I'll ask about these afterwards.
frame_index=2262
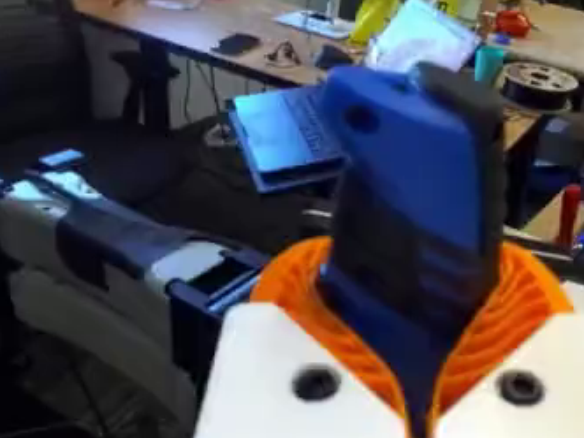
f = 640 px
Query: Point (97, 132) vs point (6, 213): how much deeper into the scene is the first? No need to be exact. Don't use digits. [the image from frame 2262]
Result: one hundred sixty centimetres
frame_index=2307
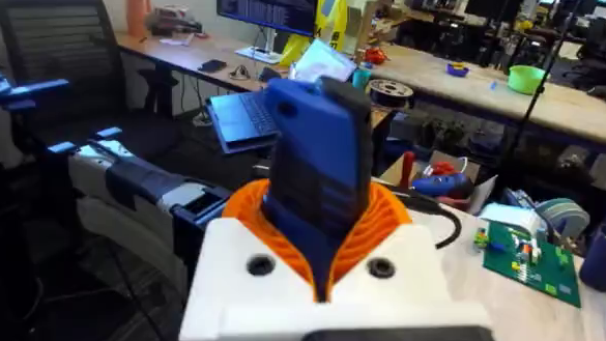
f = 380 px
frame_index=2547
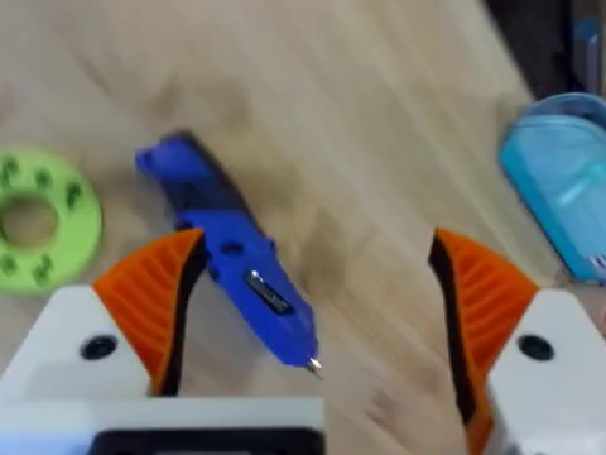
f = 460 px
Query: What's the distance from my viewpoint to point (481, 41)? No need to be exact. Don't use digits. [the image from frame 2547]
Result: forty-nine centimetres
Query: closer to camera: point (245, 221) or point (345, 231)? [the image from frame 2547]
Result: point (245, 221)
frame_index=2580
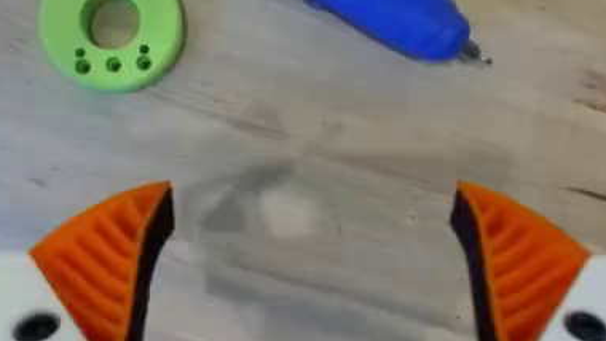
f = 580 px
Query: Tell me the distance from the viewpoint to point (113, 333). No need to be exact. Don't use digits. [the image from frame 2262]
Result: forty-eight centimetres
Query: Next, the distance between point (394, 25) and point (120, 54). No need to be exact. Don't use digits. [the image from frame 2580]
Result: eighteen centimetres
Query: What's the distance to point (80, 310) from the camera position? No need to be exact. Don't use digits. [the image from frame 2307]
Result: one hundred forty-seven centimetres
